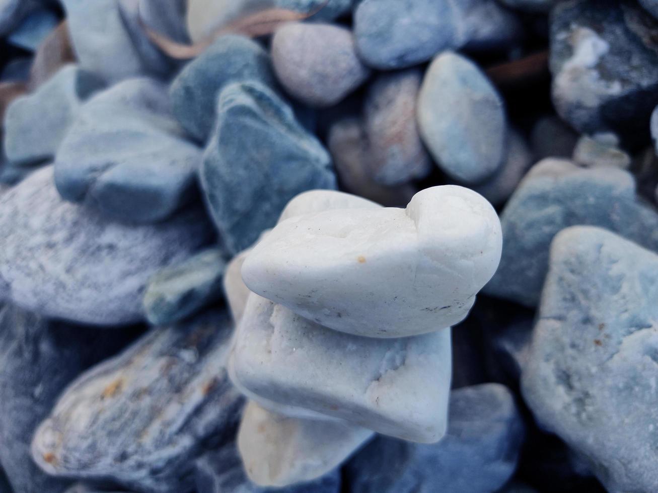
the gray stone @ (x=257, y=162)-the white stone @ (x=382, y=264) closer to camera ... the white stone
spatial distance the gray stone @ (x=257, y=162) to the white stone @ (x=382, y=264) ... 7.4 cm
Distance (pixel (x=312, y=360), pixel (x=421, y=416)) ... 2.5 cm
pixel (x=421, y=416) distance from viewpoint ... 12.8 cm
